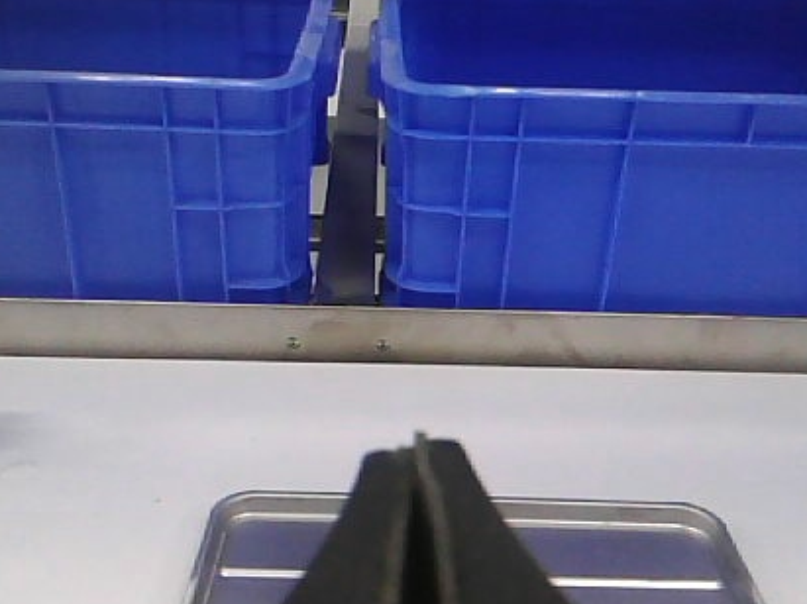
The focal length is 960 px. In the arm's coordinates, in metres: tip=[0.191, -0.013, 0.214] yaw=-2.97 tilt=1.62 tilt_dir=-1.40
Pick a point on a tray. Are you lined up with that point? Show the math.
Tray: pixel (246, 571)
Going straight down, the gripper lands: below the image
Error right in the image ~ -0.062 m
Error up in the image ~ 0.253 m
Image right, in the arm's axes = (cos(yaw), sin(yaw)) = (cos(-2.97), sin(-2.97)) = (-0.985, -0.171)
Image up, in the arm's axes = (-sin(yaw), cos(yaw)) = (0.171, -0.985)
Move = error right * image right + error up * image up = -0.062 * (-0.985, -0.171) + 0.253 * (0.171, -0.985) = (0.104, -0.239) m
Goal = tip + move = (0.191, -0.013) + (0.104, -0.239) = (0.295, -0.252) m
Distance to move = sqrt(0.104**2 + (-0.239)**2) = 0.261 m
Lined up (within 0.02 m)? 0.261 >= 0.02, so no
